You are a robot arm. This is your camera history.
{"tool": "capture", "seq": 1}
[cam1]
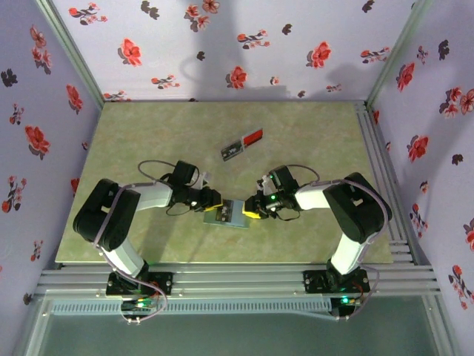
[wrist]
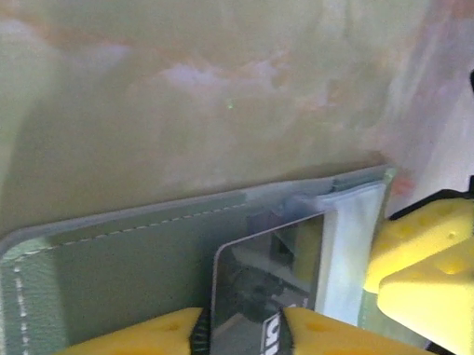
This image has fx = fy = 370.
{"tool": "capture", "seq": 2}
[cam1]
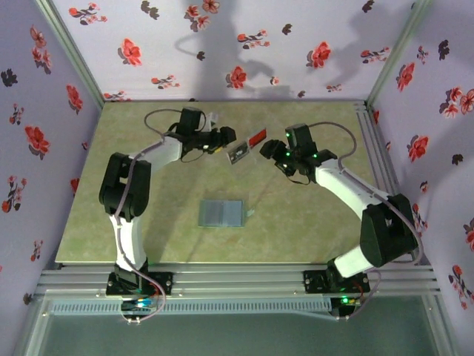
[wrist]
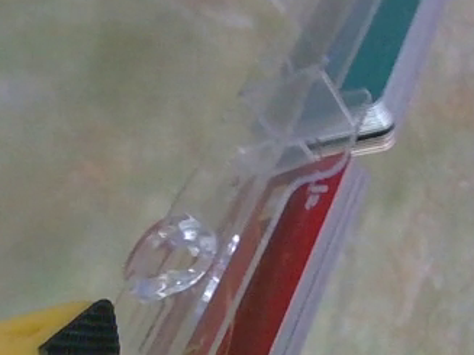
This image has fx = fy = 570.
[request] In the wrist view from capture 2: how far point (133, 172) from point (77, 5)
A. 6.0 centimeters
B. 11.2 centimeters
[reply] A
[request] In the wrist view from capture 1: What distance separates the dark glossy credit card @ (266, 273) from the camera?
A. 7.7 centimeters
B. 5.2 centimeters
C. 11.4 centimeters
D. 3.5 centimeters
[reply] C
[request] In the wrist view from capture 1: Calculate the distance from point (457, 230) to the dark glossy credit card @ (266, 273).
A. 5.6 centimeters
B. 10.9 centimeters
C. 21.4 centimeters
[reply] B
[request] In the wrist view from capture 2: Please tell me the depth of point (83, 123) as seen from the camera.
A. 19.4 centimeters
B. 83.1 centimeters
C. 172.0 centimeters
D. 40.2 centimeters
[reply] A
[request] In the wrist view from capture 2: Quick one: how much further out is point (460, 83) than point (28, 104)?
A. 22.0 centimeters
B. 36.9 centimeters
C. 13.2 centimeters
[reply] A
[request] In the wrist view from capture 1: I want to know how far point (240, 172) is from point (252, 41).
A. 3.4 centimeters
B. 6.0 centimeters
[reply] A
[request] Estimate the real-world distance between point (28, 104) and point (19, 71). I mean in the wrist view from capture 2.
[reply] 1.0 centimeters
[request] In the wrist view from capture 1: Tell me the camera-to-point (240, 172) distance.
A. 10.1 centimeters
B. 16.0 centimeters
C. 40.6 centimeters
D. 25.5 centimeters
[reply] A
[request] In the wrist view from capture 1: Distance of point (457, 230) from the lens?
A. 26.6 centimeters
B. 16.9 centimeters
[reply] B
